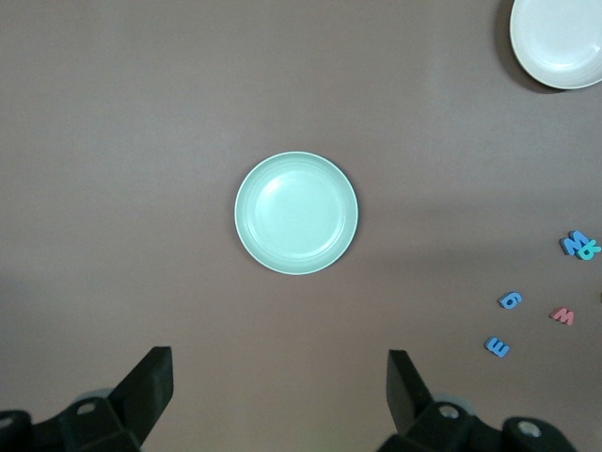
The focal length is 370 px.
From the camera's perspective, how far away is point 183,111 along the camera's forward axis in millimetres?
594

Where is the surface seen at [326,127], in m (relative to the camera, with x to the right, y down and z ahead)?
(0.038, -0.168, 0.598)

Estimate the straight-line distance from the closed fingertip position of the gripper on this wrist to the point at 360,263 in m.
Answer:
0.48

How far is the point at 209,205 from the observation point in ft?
2.02

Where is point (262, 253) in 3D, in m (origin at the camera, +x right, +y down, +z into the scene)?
(-0.069, 0.040, 0.614)

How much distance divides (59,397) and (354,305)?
0.57 meters

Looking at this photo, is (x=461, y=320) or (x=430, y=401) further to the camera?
(x=461, y=320)

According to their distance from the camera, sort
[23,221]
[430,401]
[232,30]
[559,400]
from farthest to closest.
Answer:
[559,400] → [23,221] → [232,30] → [430,401]

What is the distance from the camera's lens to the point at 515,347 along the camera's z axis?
2.148ft

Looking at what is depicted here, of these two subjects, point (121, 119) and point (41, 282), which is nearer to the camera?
point (121, 119)

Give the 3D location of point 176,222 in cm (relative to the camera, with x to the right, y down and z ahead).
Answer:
(-21.7, -1.2, 62.1)

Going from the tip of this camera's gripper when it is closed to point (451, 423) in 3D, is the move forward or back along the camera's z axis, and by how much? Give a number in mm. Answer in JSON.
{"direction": "back", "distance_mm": 65}

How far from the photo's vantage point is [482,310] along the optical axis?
2.114 ft

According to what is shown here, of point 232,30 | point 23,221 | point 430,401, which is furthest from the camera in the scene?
point 23,221

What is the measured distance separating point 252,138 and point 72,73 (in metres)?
0.31

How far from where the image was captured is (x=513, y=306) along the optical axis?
25.21 inches

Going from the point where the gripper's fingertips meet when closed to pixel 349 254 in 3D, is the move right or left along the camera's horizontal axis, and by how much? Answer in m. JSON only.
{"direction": "right", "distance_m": 0.089}

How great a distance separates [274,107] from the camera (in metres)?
0.59

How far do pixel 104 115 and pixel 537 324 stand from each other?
2.722 ft

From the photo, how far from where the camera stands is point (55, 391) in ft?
2.19

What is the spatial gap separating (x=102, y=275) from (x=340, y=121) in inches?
19.17

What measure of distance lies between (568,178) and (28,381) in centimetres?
102.1

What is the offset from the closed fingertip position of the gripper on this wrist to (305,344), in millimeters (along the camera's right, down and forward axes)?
(13, 142, 489)

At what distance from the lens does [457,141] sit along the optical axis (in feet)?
1.97

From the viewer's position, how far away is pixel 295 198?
2.001 ft

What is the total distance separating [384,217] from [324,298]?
175 mm

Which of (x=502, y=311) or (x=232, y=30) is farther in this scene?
(x=502, y=311)
